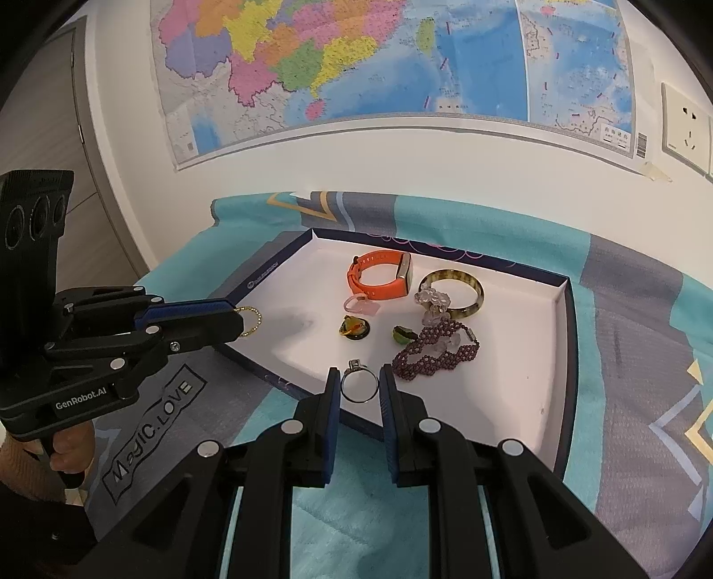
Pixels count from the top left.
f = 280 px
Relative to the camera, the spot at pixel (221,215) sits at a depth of 52 cm.
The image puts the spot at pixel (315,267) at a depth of 31 cm.
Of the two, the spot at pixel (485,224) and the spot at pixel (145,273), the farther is the spot at pixel (145,273).
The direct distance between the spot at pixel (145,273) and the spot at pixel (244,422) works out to 142 cm.
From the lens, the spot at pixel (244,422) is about 18 cm away.
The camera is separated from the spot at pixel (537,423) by 14 cm.
